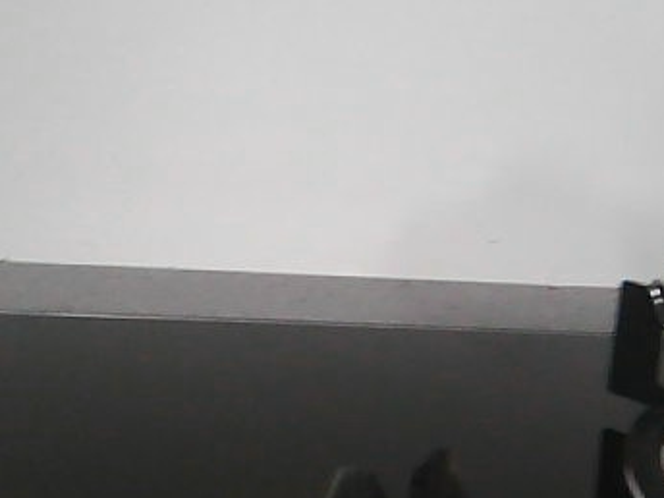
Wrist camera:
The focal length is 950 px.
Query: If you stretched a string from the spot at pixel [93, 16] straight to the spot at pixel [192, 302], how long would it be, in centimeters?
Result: 16.4 centimeters
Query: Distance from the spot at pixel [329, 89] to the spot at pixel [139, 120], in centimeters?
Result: 10.8 centimeters
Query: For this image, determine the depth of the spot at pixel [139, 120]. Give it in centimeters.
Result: 55.0 centimeters
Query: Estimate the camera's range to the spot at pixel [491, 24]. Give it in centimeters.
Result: 53.6 centimeters
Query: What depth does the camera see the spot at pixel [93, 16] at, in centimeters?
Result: 53.4 centimeters
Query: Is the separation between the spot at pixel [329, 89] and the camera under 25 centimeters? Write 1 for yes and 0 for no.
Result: 0
